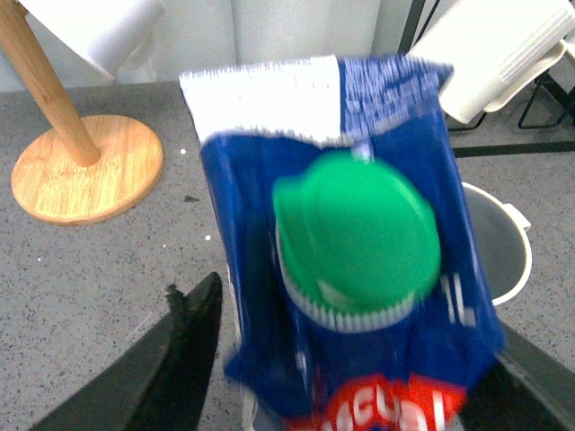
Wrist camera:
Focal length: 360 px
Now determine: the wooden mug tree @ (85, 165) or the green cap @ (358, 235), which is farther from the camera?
wooden mug tree
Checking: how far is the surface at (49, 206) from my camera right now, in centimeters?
29.3
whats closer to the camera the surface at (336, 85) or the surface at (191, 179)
surface at (336, 85)
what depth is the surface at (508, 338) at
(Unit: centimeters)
7.0
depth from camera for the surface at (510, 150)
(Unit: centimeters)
37.4
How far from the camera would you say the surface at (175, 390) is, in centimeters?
6.9
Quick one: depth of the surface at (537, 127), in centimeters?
39.4
